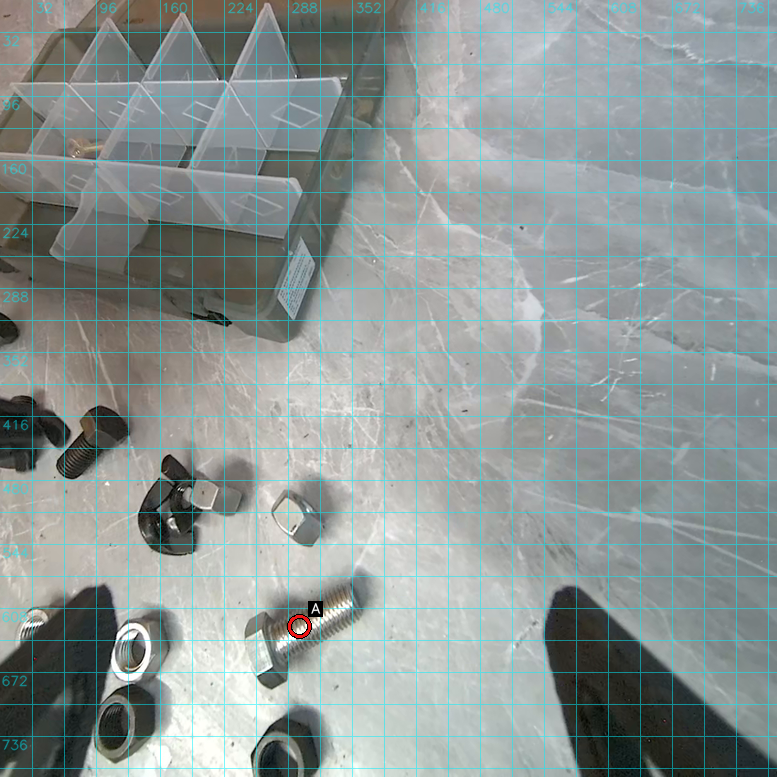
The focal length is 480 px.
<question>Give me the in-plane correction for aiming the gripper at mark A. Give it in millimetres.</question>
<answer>left 11 and down 108</answer>
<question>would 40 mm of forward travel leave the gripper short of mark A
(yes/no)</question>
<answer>Yes</answer>
